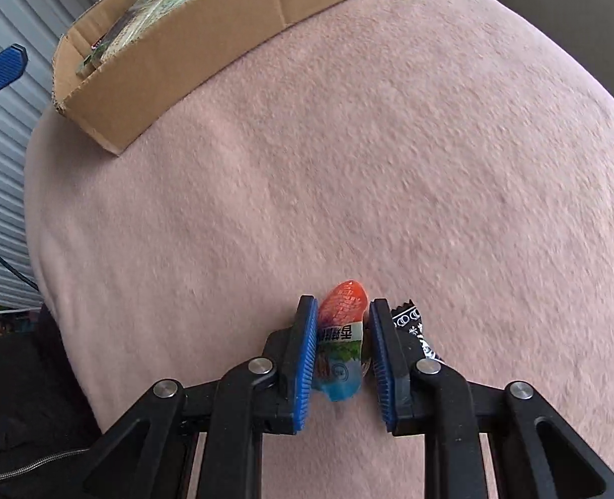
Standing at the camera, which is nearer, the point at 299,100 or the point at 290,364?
the point at 290,364

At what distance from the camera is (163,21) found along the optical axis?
0.455 ft

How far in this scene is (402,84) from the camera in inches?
6.36

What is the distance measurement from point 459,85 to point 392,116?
0.172 ft

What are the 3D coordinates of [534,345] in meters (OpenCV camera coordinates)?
(0.108, 0.049, 0.115)

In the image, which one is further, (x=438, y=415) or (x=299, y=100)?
(x=299, y=100)

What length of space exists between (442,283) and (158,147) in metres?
0.189

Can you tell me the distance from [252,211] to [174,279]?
0.187ft

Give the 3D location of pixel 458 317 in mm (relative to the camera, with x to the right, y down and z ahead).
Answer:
(68, 32, 127)

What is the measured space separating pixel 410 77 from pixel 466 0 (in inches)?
4.82

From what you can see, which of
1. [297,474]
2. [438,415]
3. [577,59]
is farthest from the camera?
[577,59]

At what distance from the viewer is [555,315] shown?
115mm

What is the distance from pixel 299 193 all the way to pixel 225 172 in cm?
4.6

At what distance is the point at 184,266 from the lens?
15.8 centimetres

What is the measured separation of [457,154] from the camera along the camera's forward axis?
145 millimetres

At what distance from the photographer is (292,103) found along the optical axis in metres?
0.173

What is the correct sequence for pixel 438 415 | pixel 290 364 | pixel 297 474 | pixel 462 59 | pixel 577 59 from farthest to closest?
pixel 577 59, pixel 462 59, pixel 297 474, pixel 290 364, pixel 438 415

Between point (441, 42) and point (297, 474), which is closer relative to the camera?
point (297, 474)

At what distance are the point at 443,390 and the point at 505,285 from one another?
0.085m

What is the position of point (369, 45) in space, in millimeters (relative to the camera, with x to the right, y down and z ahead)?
(40, -138, 175)

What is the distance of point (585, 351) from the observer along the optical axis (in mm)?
106

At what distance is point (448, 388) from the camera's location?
0.068m

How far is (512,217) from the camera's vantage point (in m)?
0.131
